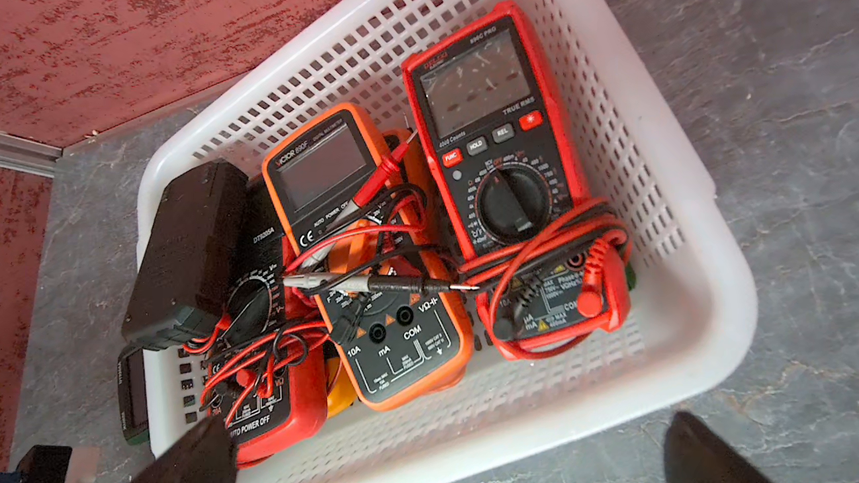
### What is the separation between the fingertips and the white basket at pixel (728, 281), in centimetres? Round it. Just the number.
14

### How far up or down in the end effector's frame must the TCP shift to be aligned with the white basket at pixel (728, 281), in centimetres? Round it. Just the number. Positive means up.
-2

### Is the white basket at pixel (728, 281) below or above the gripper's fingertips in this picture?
above

